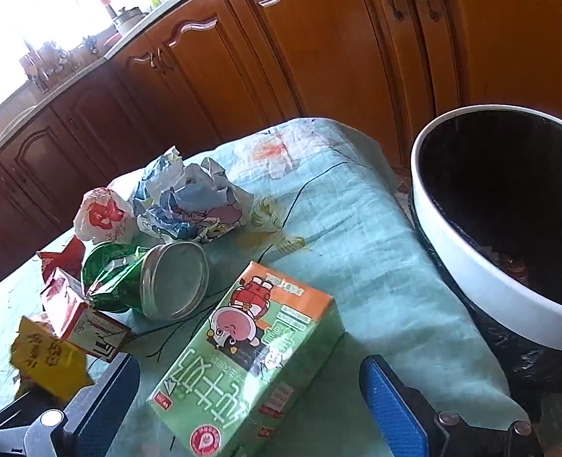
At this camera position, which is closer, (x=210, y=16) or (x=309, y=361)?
(x=309, y=361)

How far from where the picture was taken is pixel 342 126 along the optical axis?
1.013 ft

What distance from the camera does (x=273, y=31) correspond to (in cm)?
61.5

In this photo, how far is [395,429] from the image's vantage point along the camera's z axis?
0.07m

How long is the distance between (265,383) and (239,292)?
43 millimetres

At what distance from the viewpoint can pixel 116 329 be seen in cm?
16.3

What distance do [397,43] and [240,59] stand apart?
0.44m

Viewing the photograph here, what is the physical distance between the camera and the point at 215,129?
107.5 cm

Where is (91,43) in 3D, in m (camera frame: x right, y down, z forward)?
(-1.003, -1.114, 1.202)

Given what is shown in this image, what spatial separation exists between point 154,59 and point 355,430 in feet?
3.94

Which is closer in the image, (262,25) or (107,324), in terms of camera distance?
(107,324)

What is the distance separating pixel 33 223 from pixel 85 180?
322 mm

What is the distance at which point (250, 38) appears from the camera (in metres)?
0.66

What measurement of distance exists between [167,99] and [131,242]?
104.5cm

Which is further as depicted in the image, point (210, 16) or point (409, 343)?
point (210, 16)

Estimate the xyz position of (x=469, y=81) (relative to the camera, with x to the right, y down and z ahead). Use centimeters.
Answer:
(36.4, -29.4, 43.8)

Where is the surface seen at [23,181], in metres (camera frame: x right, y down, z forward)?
(-1.102, -0.261, 0.932)

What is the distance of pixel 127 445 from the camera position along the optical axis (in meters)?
0.11

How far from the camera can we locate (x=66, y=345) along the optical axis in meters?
0.14

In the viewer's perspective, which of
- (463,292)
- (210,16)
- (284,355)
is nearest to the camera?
(284,355)

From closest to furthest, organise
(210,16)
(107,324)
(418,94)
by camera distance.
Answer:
(107,324) < (418,94) < (210,16)

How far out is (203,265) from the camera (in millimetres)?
169

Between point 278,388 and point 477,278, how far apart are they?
0.319 feet
